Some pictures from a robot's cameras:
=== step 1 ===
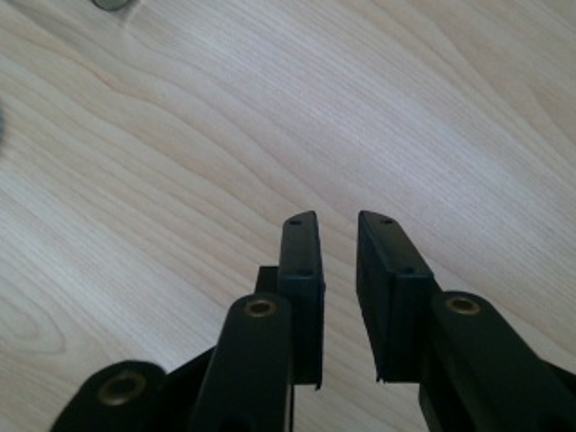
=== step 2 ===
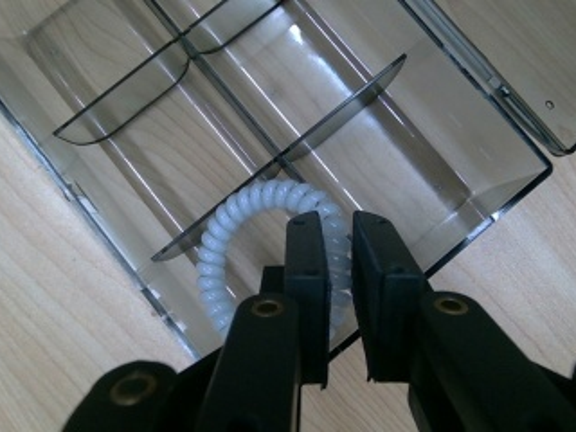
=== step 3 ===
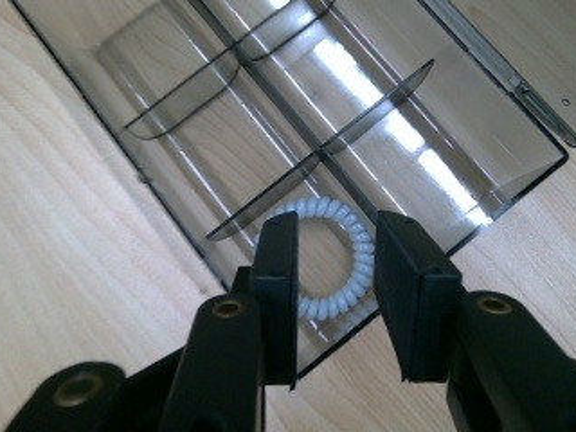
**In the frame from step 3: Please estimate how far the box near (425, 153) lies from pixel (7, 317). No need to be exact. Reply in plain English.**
Straight line: 8 inches.

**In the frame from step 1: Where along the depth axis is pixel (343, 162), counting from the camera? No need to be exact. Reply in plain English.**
8 inches.

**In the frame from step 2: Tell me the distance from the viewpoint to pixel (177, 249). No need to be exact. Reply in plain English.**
Somewhere near 6 inches.

